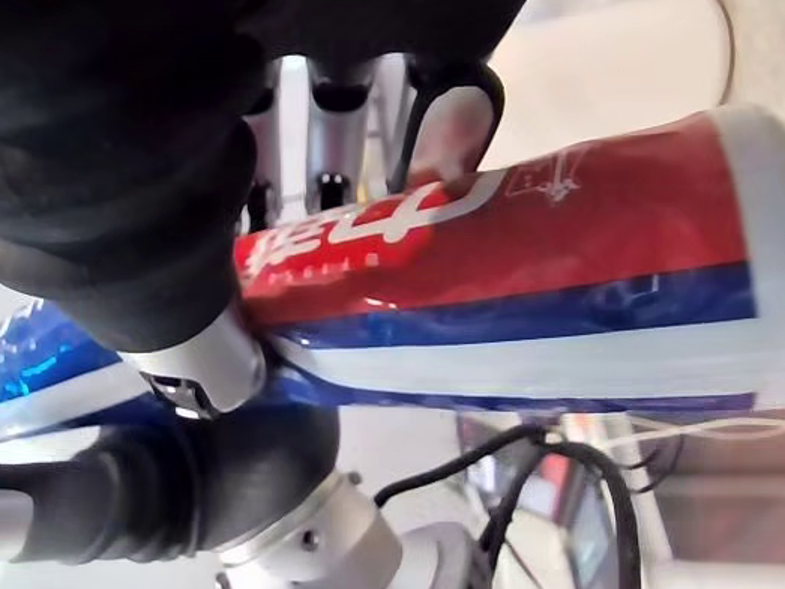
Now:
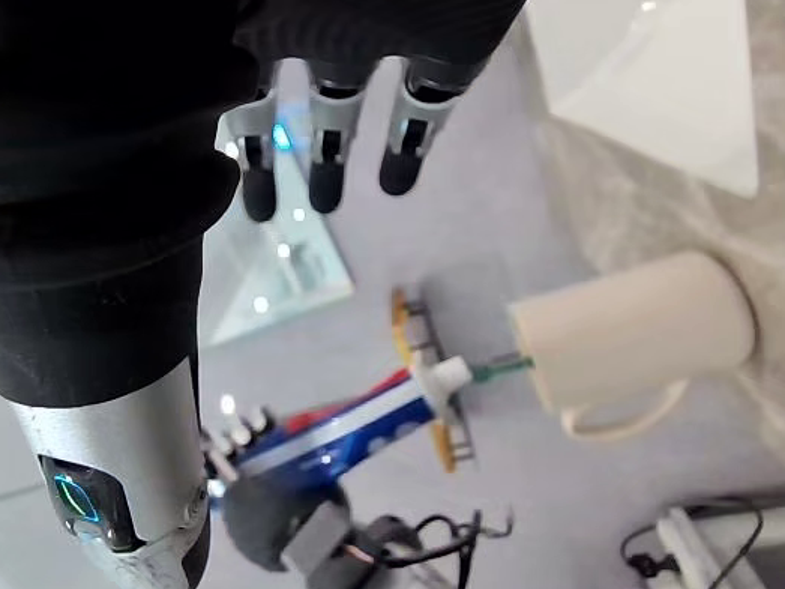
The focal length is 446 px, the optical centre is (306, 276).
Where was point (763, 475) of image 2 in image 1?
hidden
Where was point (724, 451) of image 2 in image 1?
hidden
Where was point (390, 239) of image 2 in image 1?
hidden
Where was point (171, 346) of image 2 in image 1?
on the gripper
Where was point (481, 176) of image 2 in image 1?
out of view
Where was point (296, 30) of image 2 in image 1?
on the gripper
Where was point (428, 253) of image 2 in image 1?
hidden
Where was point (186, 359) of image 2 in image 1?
on the gripper
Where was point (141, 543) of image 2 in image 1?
on the gripper
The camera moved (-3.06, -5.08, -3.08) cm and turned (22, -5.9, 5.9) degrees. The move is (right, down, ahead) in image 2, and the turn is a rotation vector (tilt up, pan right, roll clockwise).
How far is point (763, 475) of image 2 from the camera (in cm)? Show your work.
Match in image 1: hidden, so can't triangulate
Estimated depth ~ 73.5 cm
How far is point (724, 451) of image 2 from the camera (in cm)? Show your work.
Match in image 1: hidden, so can't triangulate
Estimated depth ~ 72.6 cm
